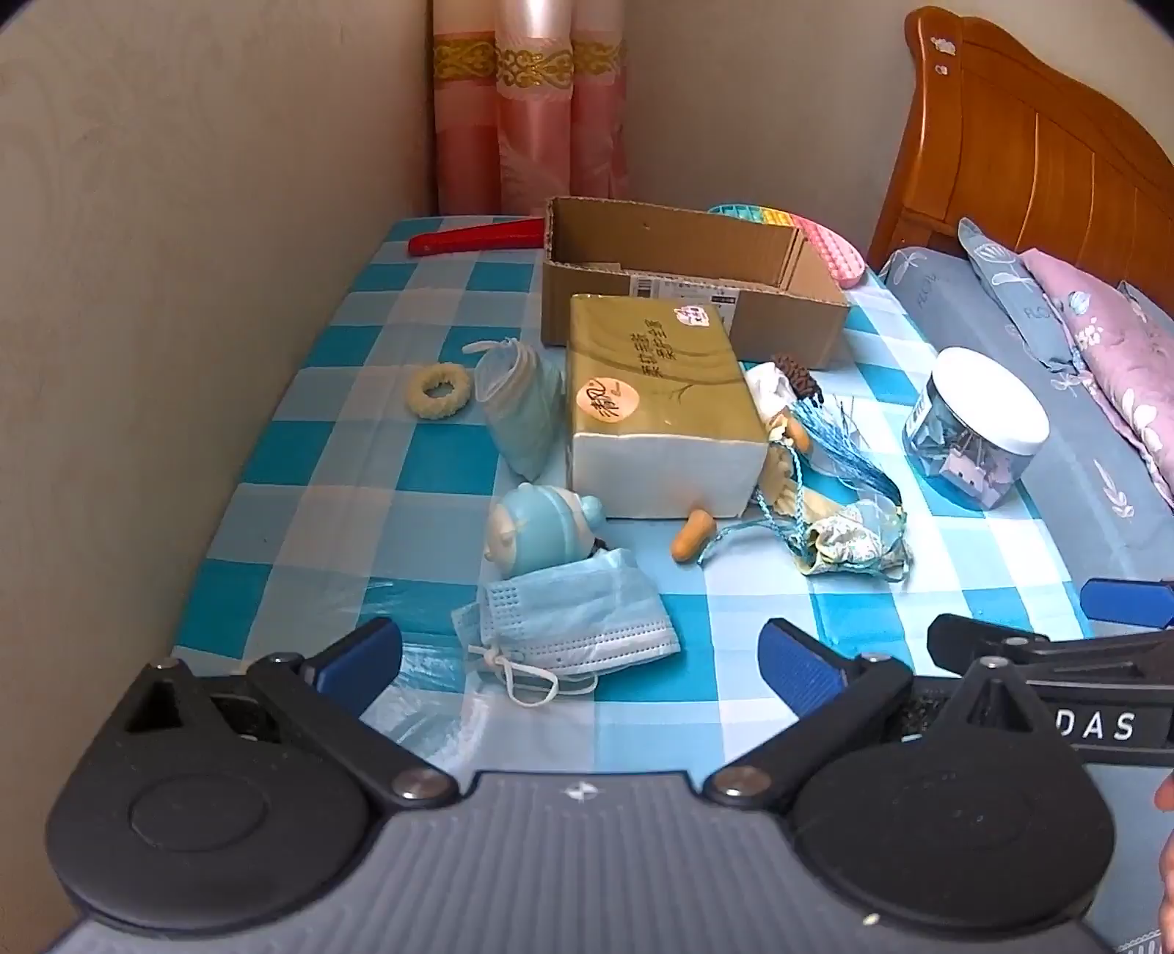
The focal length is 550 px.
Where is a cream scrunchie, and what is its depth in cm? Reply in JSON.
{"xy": [434, 376], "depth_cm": 34.6}
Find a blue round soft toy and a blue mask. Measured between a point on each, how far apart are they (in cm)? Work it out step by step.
Blue round soft toy: at (540, 528), depth ≈ 23.2 cm
Blue mask: at (569, 624), depth ≈ 21.5 cm
Offset in the image plane ≈ 4.0 cm
Depth offset = 23.2 - 21.5 = 1.7 cm
Total distance = √(offset in the image plane² + depth offset²) = √(4.0² + 1.7²) = 4.3 cm
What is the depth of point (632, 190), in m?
1.128
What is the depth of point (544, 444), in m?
0.303
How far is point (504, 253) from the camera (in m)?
0.494
